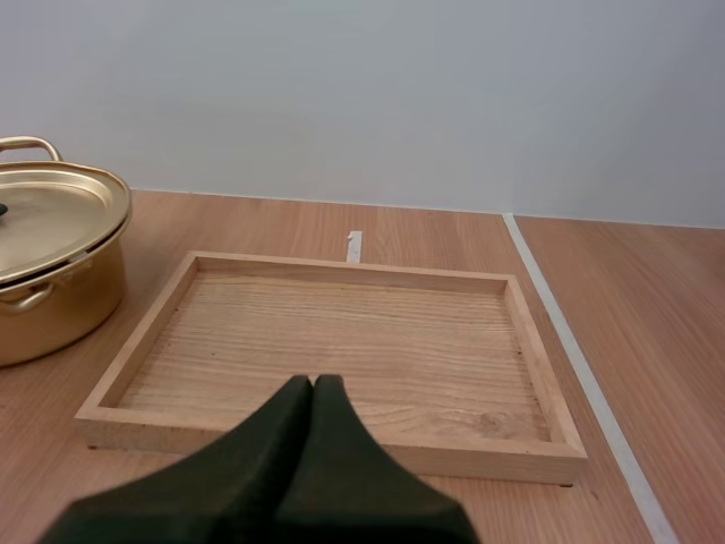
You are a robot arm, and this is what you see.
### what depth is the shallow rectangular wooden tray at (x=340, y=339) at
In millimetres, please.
About 301 mm

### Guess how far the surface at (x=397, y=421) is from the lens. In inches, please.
About 9.8 in

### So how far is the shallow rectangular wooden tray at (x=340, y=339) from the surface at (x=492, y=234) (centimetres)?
About 22.7 cm

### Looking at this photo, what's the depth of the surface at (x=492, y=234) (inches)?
About 17.7 in

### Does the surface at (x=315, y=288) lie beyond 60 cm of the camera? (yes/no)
No

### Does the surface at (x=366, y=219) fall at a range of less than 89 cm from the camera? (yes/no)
Yes

